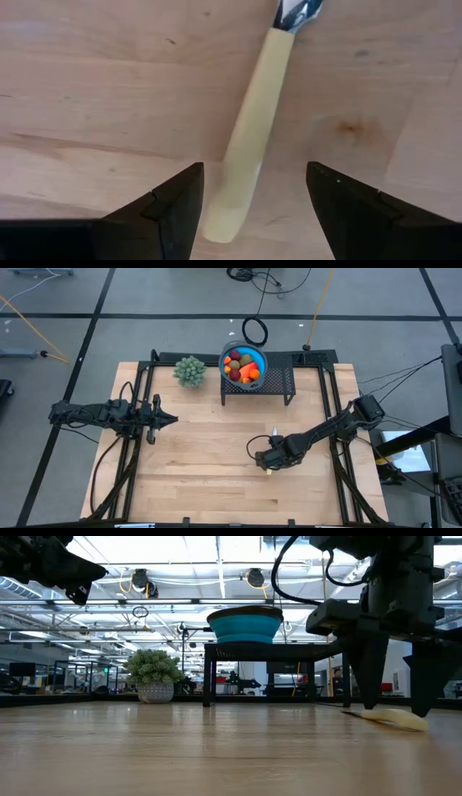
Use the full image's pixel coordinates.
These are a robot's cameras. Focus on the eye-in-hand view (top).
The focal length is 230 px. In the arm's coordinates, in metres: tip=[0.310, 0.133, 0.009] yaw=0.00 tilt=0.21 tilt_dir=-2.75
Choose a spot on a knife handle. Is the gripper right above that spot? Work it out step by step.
Knife handle: pixel (248, 144)
Where the gripper would land: (255, 166)
Error right in the picture ≈ -0.004 m
Error up in the picture ≈ 0.011 m
Picture right, in the arm's axes = (cos(yaw), sin(yaw)) = (cos(0.00), sin(0.00)) = (1.000, 0.000)
Picture up, in the arm's axes = (-sin(yaw), cos(yaw)) = (0.000, 1.000)
Move = error right × picture right + error up × picture up = -0.004 × (1.000, 0.000) + 0.011 × (0.000, 1.000) = (-0.004, 0.011) m
Target = tip + move = (0.310, 0.133) + (-0.004, 0.011) = (0.306, 0.144) m
Length of the move = √((-0.004)² + 0.011²) = 0.012 m
Lined up (within 0.02 m)? 0.012 < 0.02, so yes
